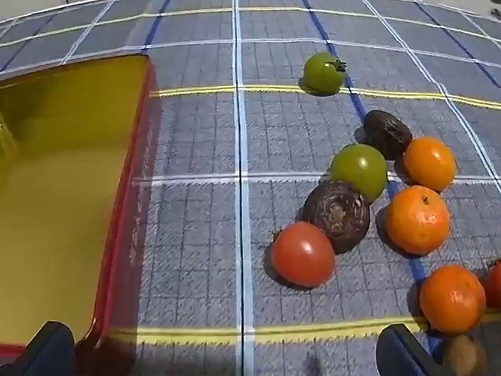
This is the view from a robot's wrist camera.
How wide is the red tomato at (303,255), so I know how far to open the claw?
~3.4 centimeters

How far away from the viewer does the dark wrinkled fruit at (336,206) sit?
~19.6 centimeters

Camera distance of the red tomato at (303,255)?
~17.5 centimeters

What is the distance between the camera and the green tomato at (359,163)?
~20.5 centimeters

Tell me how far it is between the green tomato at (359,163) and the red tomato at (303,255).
~7.2 centimeters

